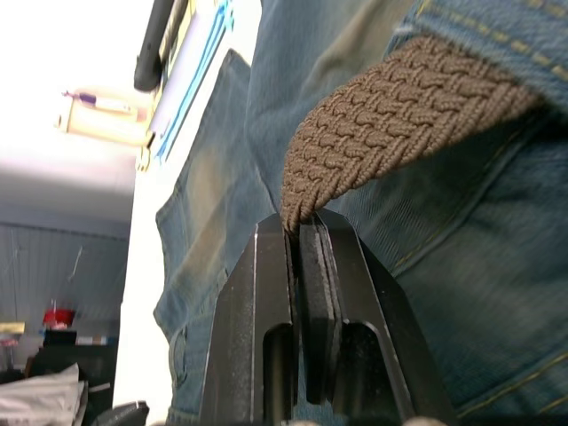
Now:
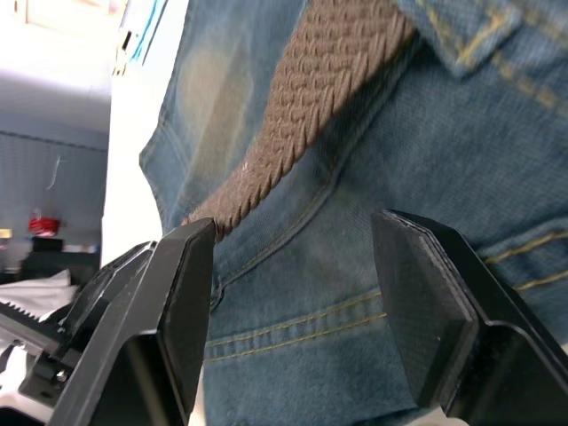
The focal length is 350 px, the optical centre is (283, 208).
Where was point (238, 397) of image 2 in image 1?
out of view
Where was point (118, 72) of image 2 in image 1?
[142, 168]
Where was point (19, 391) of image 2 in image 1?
out of view
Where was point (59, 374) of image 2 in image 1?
out of view
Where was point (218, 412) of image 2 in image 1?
out of view
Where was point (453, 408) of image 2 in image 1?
on the gripper
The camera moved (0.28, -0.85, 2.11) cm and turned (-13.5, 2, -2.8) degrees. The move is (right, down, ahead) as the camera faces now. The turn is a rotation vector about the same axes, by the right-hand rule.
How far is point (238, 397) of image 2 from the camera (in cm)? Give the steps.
Match in image 1: out of view, so can't triangulate
Depth ≈ 17.1 cm
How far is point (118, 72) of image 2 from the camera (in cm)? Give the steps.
Match in image 1: (142, 168)
Lens distortion: small
Corrected for the turn = (142, 168) rotated by (13.5, -2, 2.8) degrees = (123, 71)
Disparity in x = 123 - 118 = 5 px, too small to triangulate
Depth ≈ 77.5 cm
